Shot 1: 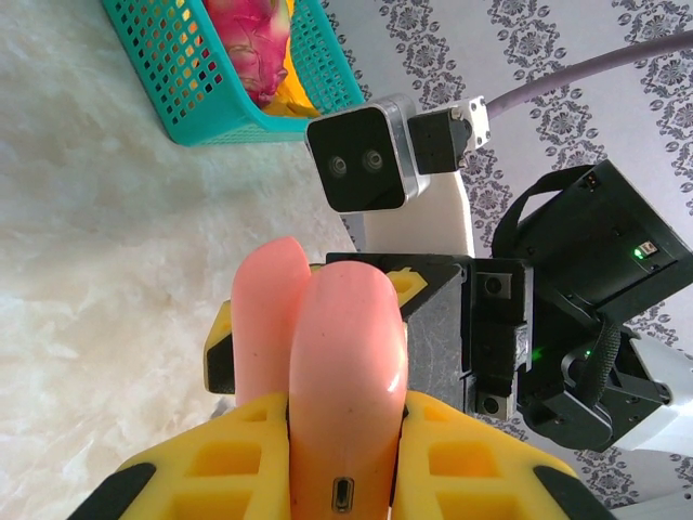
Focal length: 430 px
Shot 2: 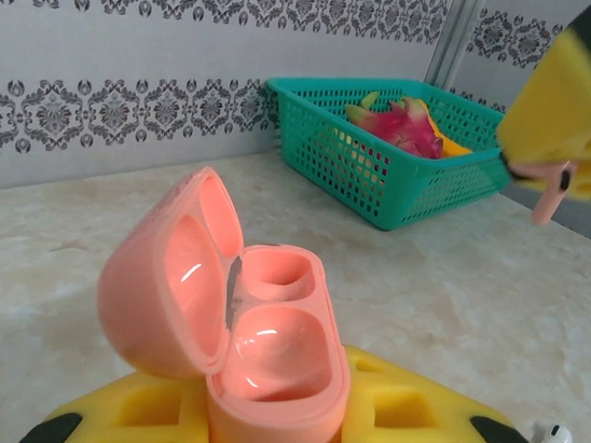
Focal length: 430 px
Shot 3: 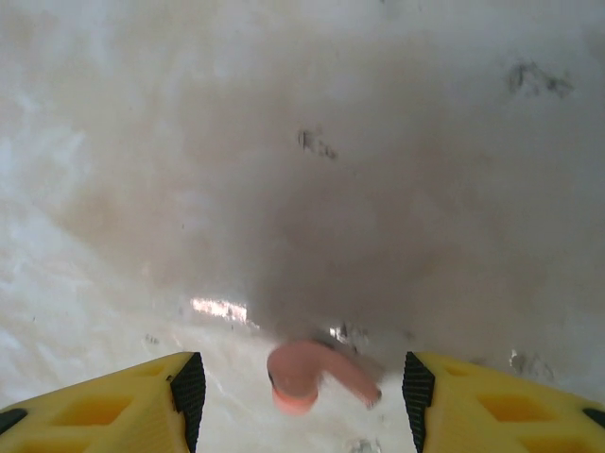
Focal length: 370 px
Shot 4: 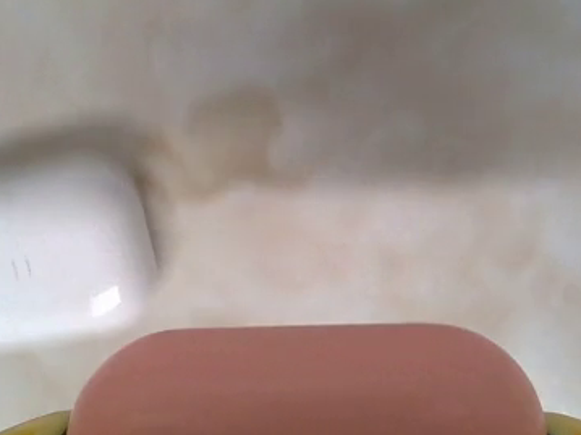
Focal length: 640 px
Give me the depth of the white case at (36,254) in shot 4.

Close to 153 millimetres.

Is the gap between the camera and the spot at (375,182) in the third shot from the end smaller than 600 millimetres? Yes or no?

yes

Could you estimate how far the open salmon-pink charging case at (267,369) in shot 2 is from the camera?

The open salmon-pink charging case at (267,369) in shot 2 sits about 68 millimetres away.

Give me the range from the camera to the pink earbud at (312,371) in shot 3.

I'd say 111 millimetres.

